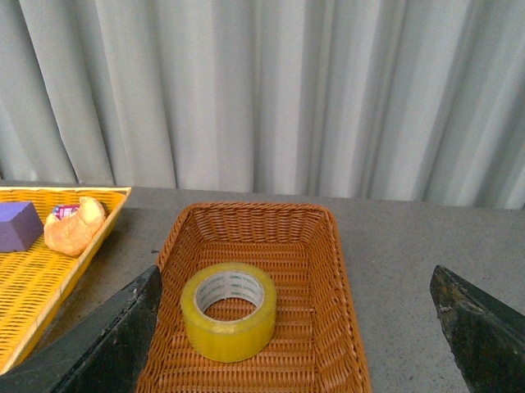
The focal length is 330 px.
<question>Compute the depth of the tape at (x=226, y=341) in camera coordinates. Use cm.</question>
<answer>33.8 cm</answer>
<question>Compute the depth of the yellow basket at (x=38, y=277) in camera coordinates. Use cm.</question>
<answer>47.6 cm</answer>
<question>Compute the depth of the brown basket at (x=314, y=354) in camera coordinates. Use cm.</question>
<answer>37.1 cm</answer>
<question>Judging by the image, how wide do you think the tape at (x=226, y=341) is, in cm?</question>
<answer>10.0 cm</answer>
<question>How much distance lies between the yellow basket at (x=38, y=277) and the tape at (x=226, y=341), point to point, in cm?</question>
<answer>32.5 cm</answer>
